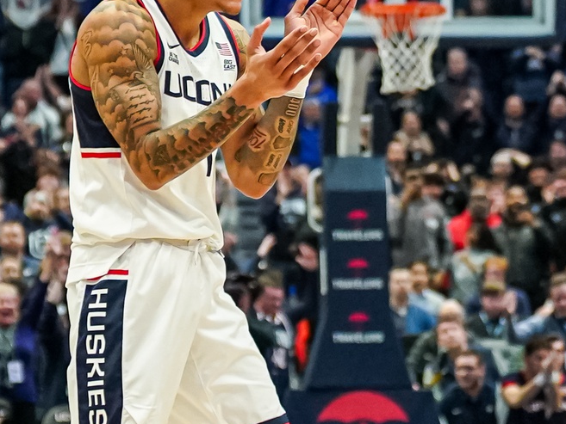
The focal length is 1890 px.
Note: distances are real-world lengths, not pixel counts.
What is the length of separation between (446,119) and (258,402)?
1346 cm

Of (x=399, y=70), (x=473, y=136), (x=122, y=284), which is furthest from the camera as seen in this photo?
(x=473, y=136)

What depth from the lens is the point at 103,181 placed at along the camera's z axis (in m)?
5.14

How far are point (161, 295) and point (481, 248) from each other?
1114cm

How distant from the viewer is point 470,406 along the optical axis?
14278 millimetres

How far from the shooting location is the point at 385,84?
46.6 ft

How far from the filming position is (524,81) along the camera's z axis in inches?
745

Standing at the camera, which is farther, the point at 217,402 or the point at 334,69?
the point at 334,69

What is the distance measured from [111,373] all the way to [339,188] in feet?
29.4

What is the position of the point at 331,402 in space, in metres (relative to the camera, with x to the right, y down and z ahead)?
(0.34, 1.37, 13.56)

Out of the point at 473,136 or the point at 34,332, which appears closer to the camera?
the point at 34,332

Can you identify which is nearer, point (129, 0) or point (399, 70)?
point (129, 0)

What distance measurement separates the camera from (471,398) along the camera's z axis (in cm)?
1428

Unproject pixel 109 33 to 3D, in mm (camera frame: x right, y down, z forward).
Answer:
(-453, -471, 5061)

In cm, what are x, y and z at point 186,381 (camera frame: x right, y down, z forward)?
(-26, 46, 514)

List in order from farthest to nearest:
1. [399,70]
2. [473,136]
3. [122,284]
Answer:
[473,136] → [399,70] → [122,284]

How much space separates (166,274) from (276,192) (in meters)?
12.1

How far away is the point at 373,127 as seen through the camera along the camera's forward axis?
14219 mm

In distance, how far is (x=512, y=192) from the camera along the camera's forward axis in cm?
1613

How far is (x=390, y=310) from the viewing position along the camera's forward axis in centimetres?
1372

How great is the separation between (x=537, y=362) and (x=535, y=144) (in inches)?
188

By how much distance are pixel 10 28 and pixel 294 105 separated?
50.4 feet

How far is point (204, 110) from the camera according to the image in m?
4.95
